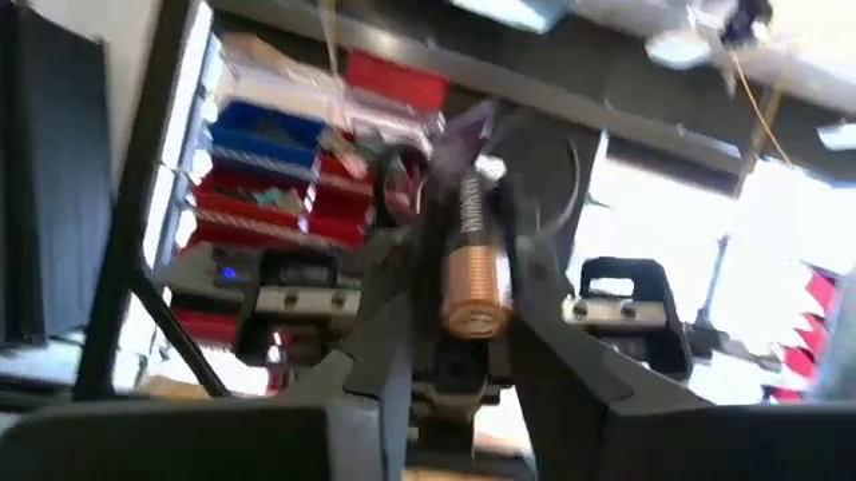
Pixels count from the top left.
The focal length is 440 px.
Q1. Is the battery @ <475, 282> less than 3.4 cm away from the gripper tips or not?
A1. Yes.

